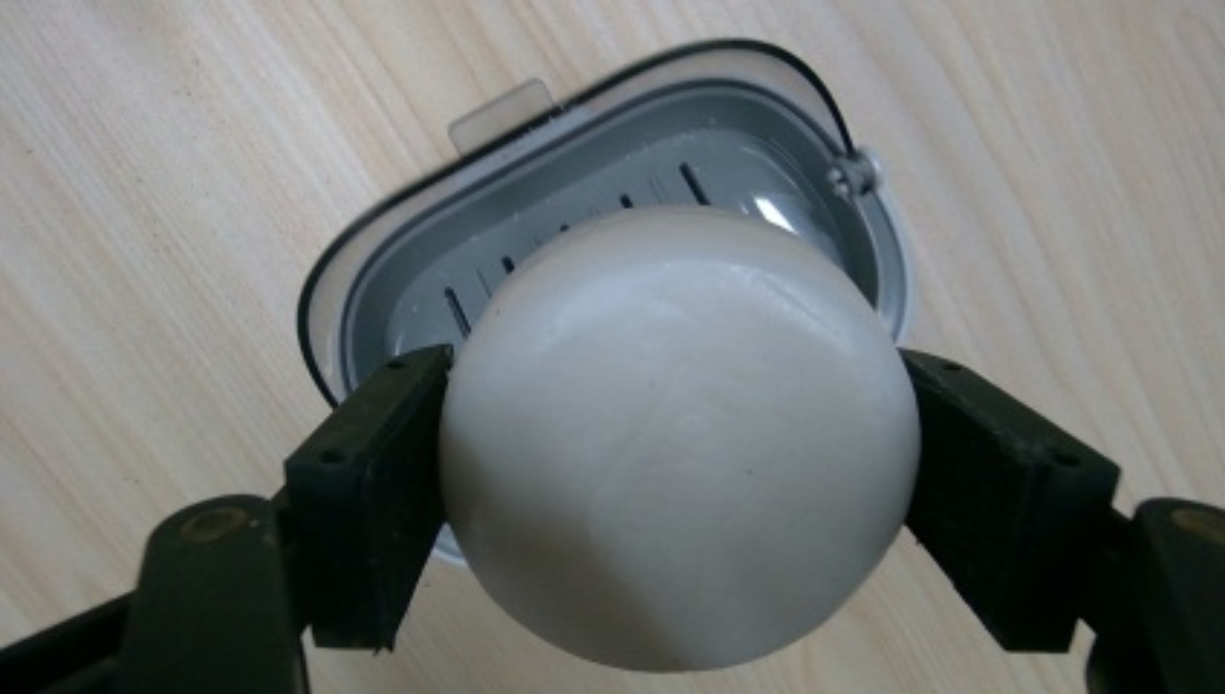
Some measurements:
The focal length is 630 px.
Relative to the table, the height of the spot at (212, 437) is 0 mm.
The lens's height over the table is 182 mm.
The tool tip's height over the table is 73 mm.
